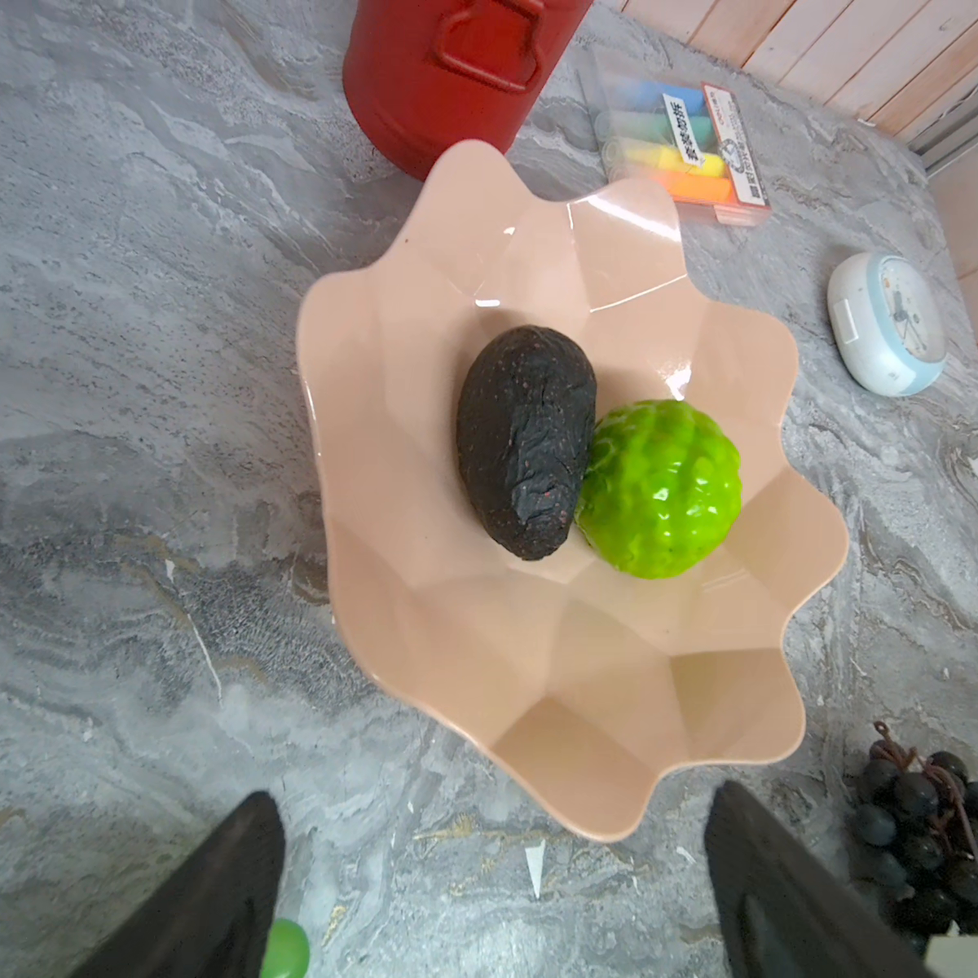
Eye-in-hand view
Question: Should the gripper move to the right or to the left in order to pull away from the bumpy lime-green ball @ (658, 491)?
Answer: Left

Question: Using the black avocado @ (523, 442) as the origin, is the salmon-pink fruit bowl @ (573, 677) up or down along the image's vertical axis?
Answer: Down

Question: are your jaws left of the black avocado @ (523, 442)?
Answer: Yes

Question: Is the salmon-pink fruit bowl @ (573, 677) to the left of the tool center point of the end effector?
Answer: No

